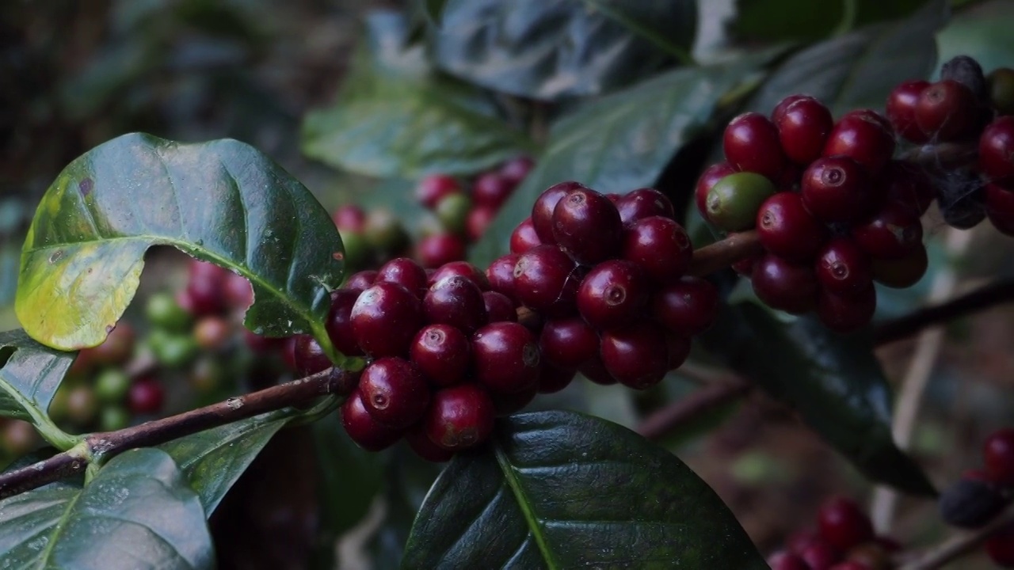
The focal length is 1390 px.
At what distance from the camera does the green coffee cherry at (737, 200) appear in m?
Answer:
0.283 metres.
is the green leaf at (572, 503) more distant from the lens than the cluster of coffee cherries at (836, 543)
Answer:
Nope.
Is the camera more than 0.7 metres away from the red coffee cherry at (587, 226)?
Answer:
Nope.
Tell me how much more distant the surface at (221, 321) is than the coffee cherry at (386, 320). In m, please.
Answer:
0.218 metres.
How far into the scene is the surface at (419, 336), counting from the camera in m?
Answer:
0.268 metres.
